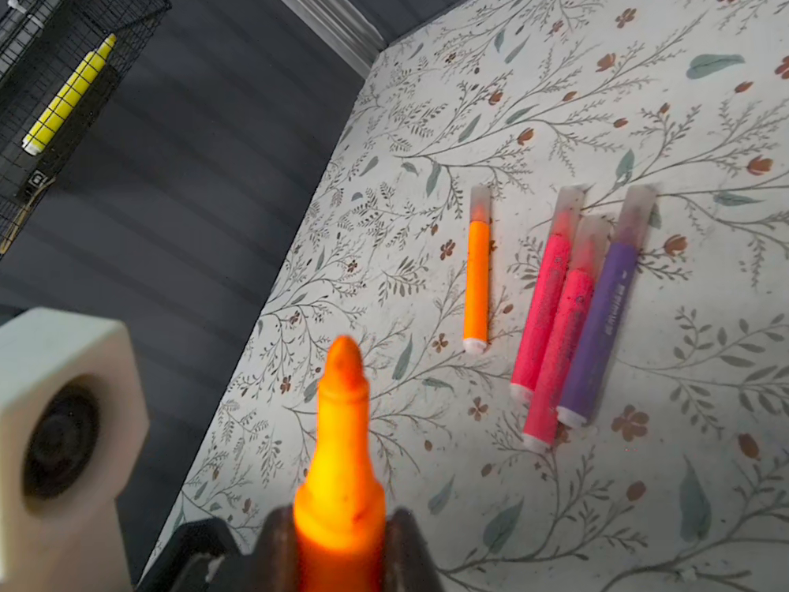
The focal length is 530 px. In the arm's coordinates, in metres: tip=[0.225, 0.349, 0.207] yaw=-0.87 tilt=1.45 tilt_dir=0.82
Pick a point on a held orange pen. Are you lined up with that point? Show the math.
Held orange pen: pixel (340, 432)
Spot straight below the gripper: below the picture
Error right in the picture ≈ 0.025 m
Error up in the picture ≈ -0.001 m
Picture right, in the arm's axes = (cos(yaw), sin(yaw)) = (cos(-0.87), sin(-0.87)) = (0.645, -0.764)
Picture up, in the arm's axes = (-sin(yaw), cos(yaw)) = (0.764, 0.645)
Move = error right × picture right + error up × picture up = 0.025 × (0.645, -0.764) + (-0.001) × (0.764, 0.645) = (0.015, -0.020) m
Goal = tip + move = (0.225, 0.349) + (0.015, -0.020) = (0.240, 0.329) m
Length of the move = √(0.015² + (-0.020)²) = 0.025 m
Lined up (within 0.02 m)? 0.025 ≥ 0.02, so no
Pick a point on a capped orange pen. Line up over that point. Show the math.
Capped orange pen: pixel (476, 283)
Spot straight below the gripper: below the picture
Error right in the picture ≈ -0.042 m
Error up in the picture ≈ 0.231 m
Picture right, in the arm's axes = (cos(yaw), sin(yaw)) = (cos(-0.87), sin(-0.87)) = (0.645, -0.764)
Picture up, in the arm's axes = (-sin(yaw), cos(yaw)) = (0.764, 0.645)
Move = error right × picture right + error up × picture up = -0.042 × (0.645, -0.764) + 0.231 × (0.764, 0.645) = (0.149, 0.181) m
Goal = tip + move = (0.225, 0.349) + (0.149, 0.181) = (0.374, 0.530) m
Length of the move = √(0.149² + 0.181²) = 0.234 m
Already lined up (within 0.02 m)? 0.234 ≥ 0.02, so no
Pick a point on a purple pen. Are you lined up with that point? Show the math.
Purple pen: pixel (600, 333)
Spot straight below the gripper: below the picture
Error right in the picture ≈ 0.016 m
Error up in the picture ≈ 0.149 m
Picture right, in the arm's axes = (cos(yaw), sin(yaw)) = (cos(-0.87), sin(-0.87)) = (0.645, -0.764)
Picture up, in the arm's axes = (-sin(yaw), cos(yaw)) = (0.764, 0.645)
Move = error right × picture right + error up × picture up = 0.016 × (0.645, -0.764) + 0.149 × (0.764, 0.645) = (0.124, 0.084) m
Goal = tip + move = (0.225, 0.349) + (0.124, 0.084) = (0.349, 0.433) m
Length of the move = √(0.124² + 0.084²) = 0.150 m
Lined up (within 0.02 m)? 0.150 ≥ 0.02, so no
